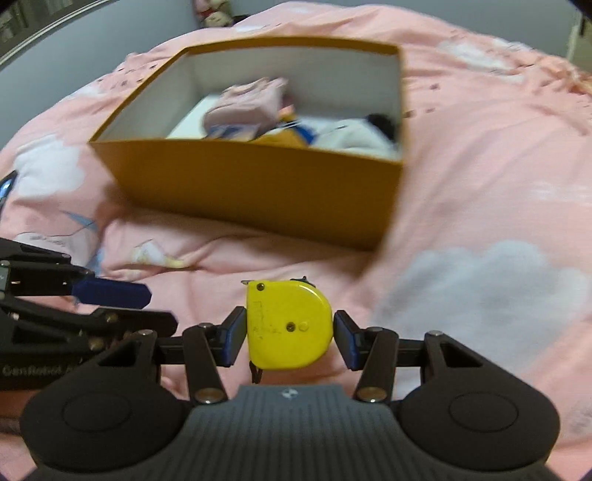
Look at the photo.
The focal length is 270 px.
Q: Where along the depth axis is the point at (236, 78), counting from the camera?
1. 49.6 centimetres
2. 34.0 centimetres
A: 2
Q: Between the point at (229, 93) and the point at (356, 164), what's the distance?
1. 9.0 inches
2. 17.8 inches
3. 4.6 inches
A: 1
